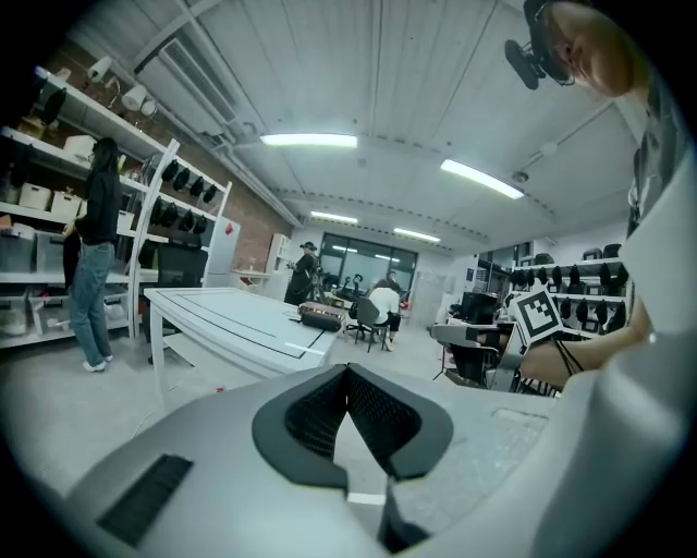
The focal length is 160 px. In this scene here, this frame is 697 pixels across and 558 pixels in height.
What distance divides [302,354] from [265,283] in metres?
3.802

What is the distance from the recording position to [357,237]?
4.734 m

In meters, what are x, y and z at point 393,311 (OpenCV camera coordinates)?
(0.723, 0.489, 2.490)

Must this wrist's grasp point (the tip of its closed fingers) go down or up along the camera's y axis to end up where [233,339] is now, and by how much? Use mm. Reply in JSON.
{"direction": "down", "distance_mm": 105}

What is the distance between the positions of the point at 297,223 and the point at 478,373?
5.151m

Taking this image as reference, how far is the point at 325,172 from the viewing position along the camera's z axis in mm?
2825

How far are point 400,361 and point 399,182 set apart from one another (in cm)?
298.3

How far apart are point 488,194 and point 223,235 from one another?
422.6 cm

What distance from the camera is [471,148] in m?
1.398

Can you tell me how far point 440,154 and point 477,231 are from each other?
268.7 centimetres

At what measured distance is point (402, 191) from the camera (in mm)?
2864

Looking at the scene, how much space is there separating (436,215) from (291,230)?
4.291 meters

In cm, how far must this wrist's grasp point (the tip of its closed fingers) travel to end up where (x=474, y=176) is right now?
236.9

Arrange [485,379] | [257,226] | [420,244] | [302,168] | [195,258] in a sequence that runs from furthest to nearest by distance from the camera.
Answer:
[420,244]
[257,226]
[302,168]
[195,258]
[485,379]

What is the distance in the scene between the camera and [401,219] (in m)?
3.704

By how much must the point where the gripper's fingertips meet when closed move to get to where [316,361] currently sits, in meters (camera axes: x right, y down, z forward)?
(-0.087, 0.154, 0.280)

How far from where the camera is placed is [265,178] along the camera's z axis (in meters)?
3.262

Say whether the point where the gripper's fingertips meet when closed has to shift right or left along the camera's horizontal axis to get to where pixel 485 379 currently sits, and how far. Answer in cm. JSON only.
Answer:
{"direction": "right", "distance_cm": 19.6}

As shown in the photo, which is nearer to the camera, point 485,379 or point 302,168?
point 485,379

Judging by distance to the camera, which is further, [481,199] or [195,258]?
[481,199]

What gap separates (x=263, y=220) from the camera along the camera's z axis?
3847 mm

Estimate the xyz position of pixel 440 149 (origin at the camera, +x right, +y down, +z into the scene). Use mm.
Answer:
(1197, -1676, 1619)

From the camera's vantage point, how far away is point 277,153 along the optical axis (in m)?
2.343

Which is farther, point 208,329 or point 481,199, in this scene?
point 481,199

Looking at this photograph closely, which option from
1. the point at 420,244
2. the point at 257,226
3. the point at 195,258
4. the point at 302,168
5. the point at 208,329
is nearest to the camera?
the point at 208,329

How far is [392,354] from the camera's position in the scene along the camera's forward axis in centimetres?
243.5

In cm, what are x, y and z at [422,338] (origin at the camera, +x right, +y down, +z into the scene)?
(179.9, 141.3, 364.6)
